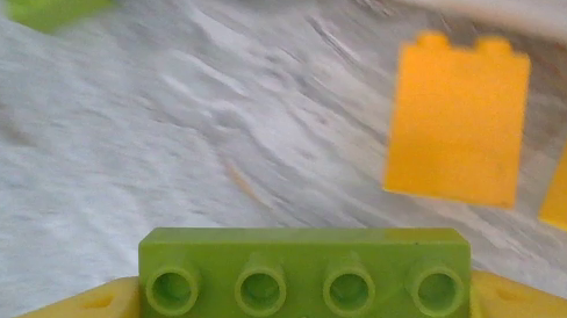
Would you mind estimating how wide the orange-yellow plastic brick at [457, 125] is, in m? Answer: Approx. 0.030 metres.
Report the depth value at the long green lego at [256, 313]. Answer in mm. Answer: Approx. 79 millimetres.
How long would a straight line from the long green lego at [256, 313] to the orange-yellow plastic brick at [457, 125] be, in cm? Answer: Approx. 6.7 centimetres.
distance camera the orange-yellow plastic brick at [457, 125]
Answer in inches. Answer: Approx. 4.5 inches.
